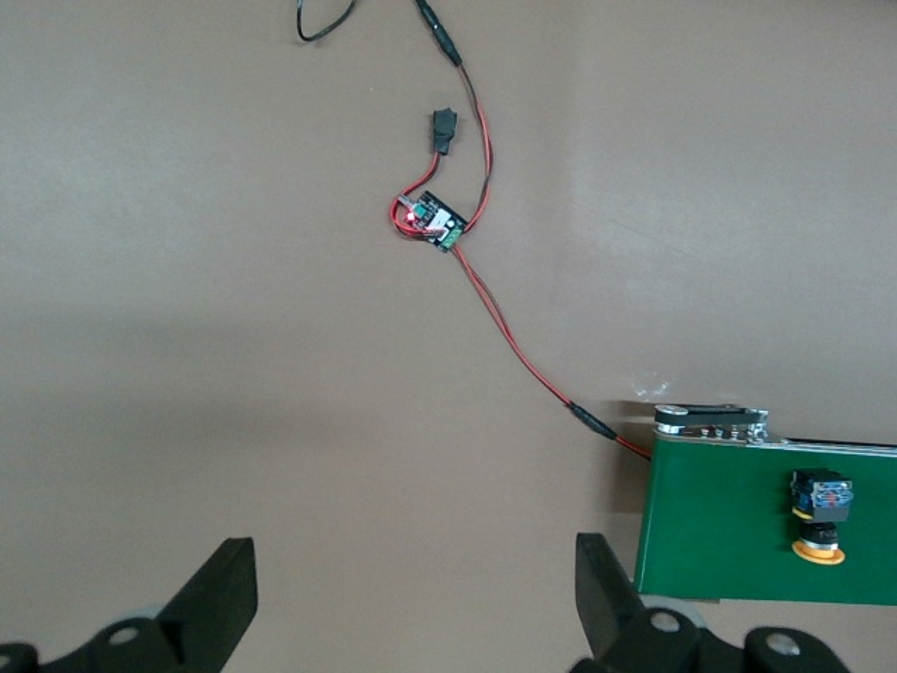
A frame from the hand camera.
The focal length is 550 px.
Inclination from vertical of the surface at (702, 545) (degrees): 87 deg
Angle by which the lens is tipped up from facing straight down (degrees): 8 deg
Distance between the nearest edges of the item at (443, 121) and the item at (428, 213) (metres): 0.035 meters
